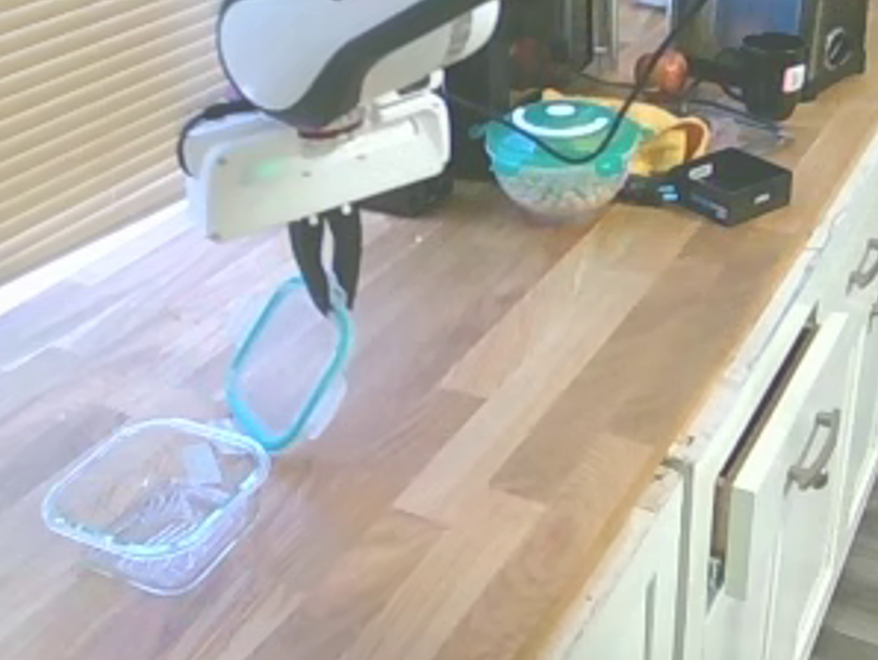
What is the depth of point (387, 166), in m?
0.851
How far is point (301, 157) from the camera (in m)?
0.808
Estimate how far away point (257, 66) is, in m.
0.626
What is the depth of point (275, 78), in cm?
62.4
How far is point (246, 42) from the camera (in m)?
0.626
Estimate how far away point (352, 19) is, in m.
0.587
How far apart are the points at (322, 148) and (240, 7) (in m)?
0.199
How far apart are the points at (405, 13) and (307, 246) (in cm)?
31.8
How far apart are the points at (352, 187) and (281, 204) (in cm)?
5.7
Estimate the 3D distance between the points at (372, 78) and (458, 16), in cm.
8.7
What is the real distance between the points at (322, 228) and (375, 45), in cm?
28.6
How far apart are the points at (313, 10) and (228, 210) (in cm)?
22.9
